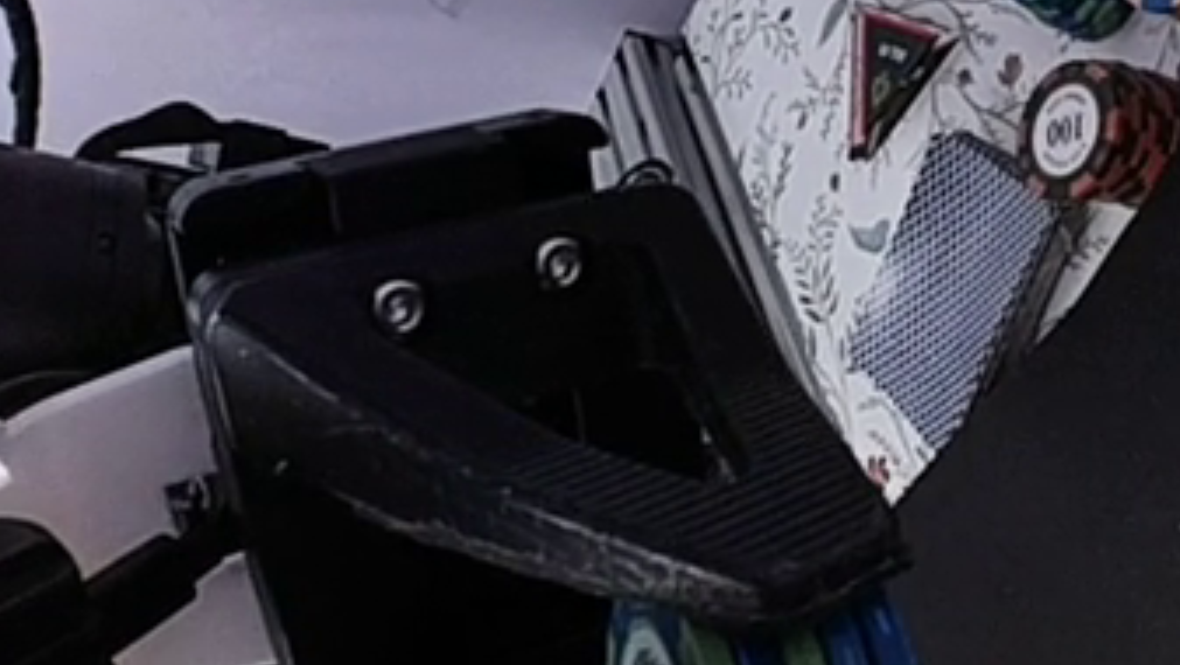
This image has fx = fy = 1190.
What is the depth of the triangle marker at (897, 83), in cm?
45.0
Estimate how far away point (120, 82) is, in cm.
65.3
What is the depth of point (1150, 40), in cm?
34.3
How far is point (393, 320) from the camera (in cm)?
12.6
